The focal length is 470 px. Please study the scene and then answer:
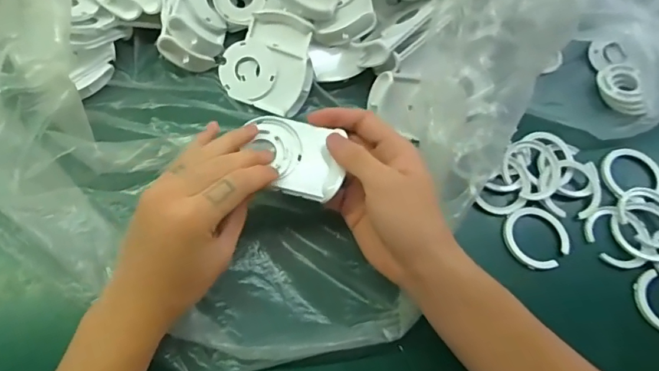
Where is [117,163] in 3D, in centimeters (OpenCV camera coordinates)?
(-18.0, -1.8, 37.5)

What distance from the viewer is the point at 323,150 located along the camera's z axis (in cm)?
35.7

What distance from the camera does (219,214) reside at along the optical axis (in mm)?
283

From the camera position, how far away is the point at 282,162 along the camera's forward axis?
0.353 meters

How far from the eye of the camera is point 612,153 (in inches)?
18.56

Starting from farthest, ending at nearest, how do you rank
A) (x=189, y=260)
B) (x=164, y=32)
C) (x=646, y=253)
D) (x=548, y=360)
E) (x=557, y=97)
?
(x=557, y=97), (x=646, y=253), (x=164, y=32), (x=548, y=360), (x=189, y=260)

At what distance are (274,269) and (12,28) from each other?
29.2cm

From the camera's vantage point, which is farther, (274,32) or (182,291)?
(274,32)

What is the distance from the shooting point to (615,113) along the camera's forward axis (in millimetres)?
489

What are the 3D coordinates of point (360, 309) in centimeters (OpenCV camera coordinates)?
(2.0, 9.2, 37.1)

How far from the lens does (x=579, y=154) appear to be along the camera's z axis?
466 millimetres

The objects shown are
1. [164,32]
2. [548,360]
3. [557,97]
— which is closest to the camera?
[548,360]

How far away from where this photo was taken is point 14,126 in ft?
1.090

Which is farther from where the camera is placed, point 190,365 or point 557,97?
point 557,97

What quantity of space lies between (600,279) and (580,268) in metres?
0.019

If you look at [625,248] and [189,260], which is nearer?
[189,260]

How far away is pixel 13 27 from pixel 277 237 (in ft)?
0.916

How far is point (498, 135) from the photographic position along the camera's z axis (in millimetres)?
430

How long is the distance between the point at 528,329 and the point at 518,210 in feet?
0.413

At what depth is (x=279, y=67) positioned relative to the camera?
1.389 feet

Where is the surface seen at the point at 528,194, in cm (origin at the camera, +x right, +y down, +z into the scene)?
(16.5, 0.6, 43.9)

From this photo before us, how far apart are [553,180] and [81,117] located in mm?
405

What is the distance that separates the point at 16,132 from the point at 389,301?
12.45 inches
